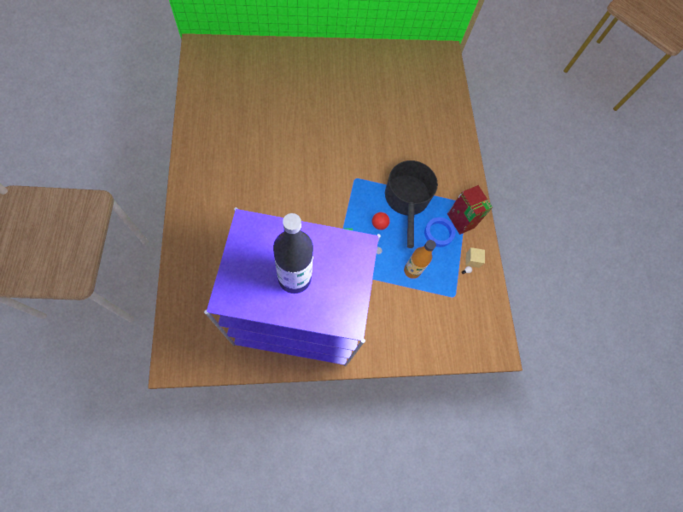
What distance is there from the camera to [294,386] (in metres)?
1.970

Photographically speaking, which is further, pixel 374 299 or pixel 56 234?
pixel 56 234

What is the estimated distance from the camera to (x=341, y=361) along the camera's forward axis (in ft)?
4.491

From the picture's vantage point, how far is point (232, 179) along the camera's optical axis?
157.0 cm

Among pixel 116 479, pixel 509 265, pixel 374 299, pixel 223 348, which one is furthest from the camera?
pixel 509 265

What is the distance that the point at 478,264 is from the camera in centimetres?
150.4

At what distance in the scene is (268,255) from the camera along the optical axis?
1030 mm

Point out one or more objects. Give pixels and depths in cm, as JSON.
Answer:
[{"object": "box", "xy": [469, 209], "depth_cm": 144.1}, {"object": "pot", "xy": [411, 189], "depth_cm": 161.1}, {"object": "bottle", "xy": [419, 260], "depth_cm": 135.4}]

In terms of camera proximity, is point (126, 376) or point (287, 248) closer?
point (287, 248)

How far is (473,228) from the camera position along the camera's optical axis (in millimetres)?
1569

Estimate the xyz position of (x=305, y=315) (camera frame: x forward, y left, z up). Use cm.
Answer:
(98.7, 8.1, -13.2)

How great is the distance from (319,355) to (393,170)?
674 mm

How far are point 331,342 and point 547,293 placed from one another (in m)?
1.542

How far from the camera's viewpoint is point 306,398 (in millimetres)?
1956

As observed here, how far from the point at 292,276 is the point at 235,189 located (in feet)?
2.544

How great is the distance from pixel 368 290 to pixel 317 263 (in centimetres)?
13.5

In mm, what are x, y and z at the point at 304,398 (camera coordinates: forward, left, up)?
(1956, 164, -627)

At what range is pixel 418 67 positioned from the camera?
5.986 ft
